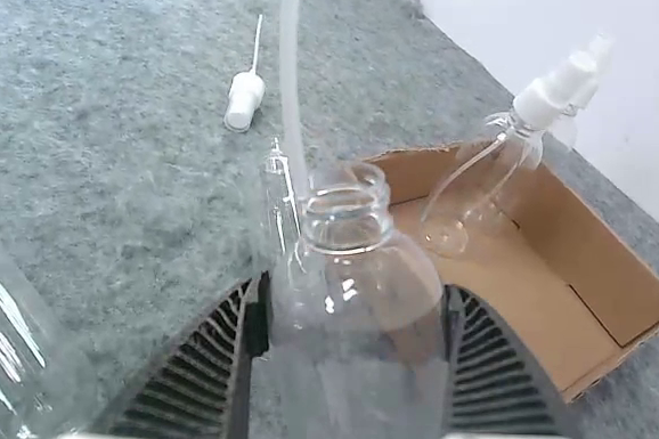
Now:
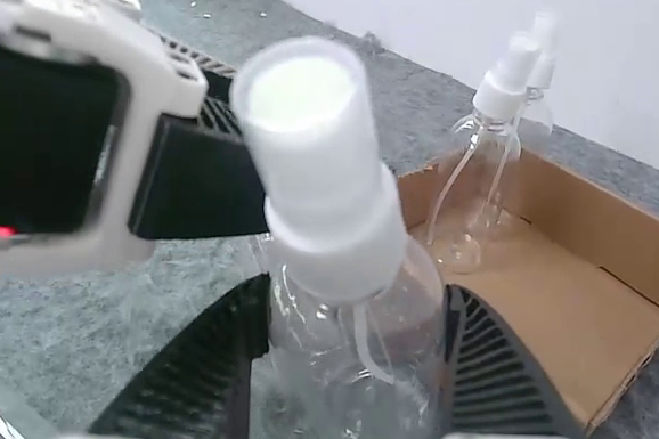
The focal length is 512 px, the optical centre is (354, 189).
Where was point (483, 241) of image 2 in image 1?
[473, 232]
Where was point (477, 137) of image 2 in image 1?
[504, 136]
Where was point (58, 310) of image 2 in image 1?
[55, 182]
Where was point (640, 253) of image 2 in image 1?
[610, 284]
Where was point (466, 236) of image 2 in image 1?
[458, 223]
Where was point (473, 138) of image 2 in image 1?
[501, 136]
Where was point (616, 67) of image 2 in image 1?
[640, 104]
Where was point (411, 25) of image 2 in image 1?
[457, 0]
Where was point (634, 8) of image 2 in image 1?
out of view
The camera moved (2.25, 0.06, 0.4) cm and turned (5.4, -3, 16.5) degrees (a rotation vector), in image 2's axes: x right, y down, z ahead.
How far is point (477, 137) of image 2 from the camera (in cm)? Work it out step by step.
Same point in image 1: (504, 136)
Lens distortion: small
With the camera's turn undone = (504, 136) rotated by (-5.4, 3, -16.5) degrees = (517, 139)
Shift in x = 517 - 477 = 40 px
Pixels from centre = 517 - 354 = 163 px
Depth = (focal length * move right - pixels from centre * move ahead) / shift = (512 * 2.25 - 163 * 0.4) / 40 = (1152 - 65.2) / 40 = 1086.8 / 40 = 27.2 cm
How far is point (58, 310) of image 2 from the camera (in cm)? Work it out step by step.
Same point in image 1: (55, 182)
Lens distortion: small
With the camera's turn undone = (55, 182) rotated by (-5.4, 3, -16.5) degrees = (103, 309)
Shift in x = 103 - 58 = 45 px
Pixels from centre = 103 - 354 = -251 px
Depth = (focal length * move right - pixels from centre * move ahead) / shift = (512 * 2.25 - (-251) * 0.4) / 45 = (1152 - (-100.4)) / 45 = 1252.4 / 45 = 27.8 cm
